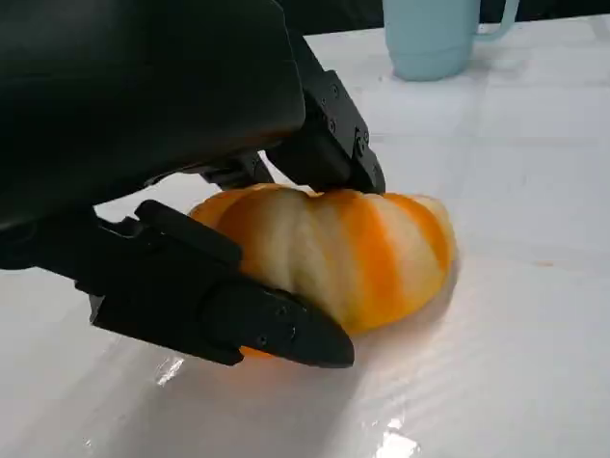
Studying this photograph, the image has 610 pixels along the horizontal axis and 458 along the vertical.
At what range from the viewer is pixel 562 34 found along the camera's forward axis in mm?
337

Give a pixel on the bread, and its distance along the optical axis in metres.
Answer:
[344, 251], 0.126 metres

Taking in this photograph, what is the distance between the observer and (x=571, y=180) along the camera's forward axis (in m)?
0.185

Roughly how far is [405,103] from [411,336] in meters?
0.203

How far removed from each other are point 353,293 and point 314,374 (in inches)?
1.42

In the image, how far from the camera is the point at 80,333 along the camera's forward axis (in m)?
0.177

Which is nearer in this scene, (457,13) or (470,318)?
(470,318)

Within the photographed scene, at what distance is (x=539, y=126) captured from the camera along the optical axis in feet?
0.747

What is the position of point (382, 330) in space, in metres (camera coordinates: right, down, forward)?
(0.030, 0.039, 0.145)

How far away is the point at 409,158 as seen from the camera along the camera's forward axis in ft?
0.746

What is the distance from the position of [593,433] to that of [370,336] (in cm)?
7.1

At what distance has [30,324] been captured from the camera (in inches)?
7.36

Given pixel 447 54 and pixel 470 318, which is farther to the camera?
pixel 447 54

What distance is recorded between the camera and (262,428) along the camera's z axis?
0.126 m

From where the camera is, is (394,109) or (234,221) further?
(394,109)

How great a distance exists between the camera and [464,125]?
243 mm

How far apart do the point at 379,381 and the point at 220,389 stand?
0.059m

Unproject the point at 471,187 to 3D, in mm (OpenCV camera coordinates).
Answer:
(87, -22, 195)
